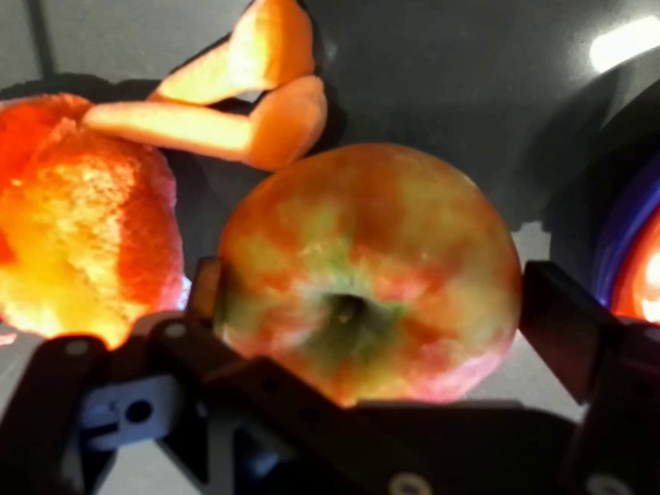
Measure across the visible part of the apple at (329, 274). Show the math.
Real size ~ 7.7 cm
Opposite edges: (222, 274), (521, 274)
Size in the image = 521 - 222 = 299 px
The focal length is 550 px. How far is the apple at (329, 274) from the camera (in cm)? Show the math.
Depth = focal length * real size / size in the image = 550 * 7.7 / 299 = 14.2 cm
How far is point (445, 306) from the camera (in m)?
0.134
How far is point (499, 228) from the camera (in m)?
0.143
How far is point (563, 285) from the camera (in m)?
0.141
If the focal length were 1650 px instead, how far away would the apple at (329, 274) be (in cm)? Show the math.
Depth = focal length * real size / size in the image = 1650 * 7.7 / 299 = 42.5 cm
